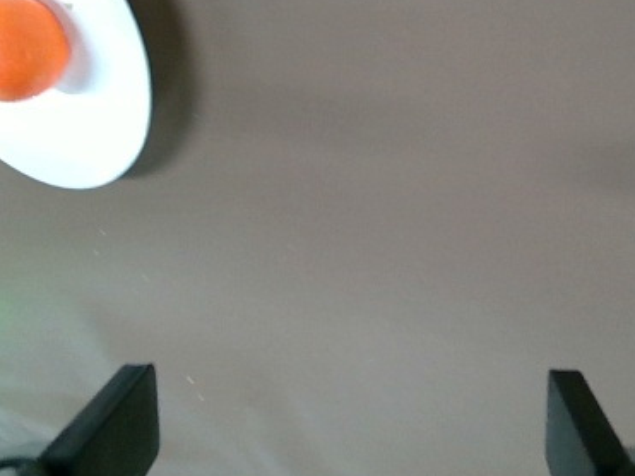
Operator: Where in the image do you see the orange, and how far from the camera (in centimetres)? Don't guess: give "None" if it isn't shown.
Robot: (x=7, y=45), 42 cm
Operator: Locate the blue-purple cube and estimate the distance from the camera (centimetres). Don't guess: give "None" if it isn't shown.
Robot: None
